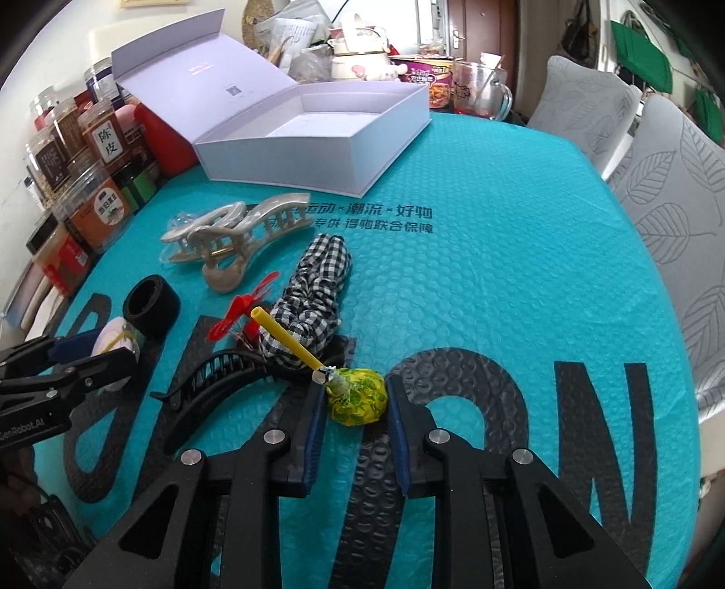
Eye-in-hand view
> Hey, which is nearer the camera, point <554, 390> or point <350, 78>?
point <554, 390>
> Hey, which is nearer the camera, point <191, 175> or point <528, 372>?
point <528, 372>
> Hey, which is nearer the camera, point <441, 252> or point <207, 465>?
point <207, 465>
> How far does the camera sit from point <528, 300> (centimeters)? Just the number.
15.1
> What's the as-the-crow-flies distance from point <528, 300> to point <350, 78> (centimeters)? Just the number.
40.3
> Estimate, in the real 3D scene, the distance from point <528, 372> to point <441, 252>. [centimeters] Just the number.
9.6
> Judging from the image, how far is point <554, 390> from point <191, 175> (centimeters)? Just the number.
47.8
